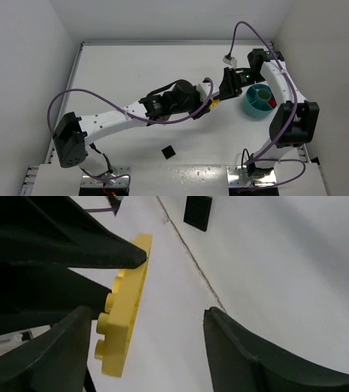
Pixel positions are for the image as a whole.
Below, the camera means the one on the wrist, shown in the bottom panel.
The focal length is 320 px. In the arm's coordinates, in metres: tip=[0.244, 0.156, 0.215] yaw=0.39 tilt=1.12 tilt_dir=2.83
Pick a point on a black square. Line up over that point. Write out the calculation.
Black square: pixel (197, 210)
Where the gripper would land: (146, 314)
Error right in the picture ≈ -0.228 m, ignoring height (the point only appears right of the landing spot because of the viewpoint)
Error up in the picture ≈ 0.032 m
Picture right, in the arm's axes = (cos(yaw), sin(yaw)) = (cos(0.39), sin(0.39)) = (0.925, 0.380)
Picture up, in the arm's axes = (-sin(yaw), cos(yaw)) = (-0.380, 0.925)
Move = error right × picture right + error up × picture up = -0.228 × (0.925, 0.380) + 0.032 × (-0.380, 0.925) = (-0.223, -0.057) m
New position = tip + move = (0.244, 0.156) + (-0.223, -0.057) = (0.021, 0.099) m
Distance to move = √((-0.223)² + (-0.057)²) = 0.230 m
Lined up before the move (within 0.02 m)? 0.230 ≥ 0.02, so no
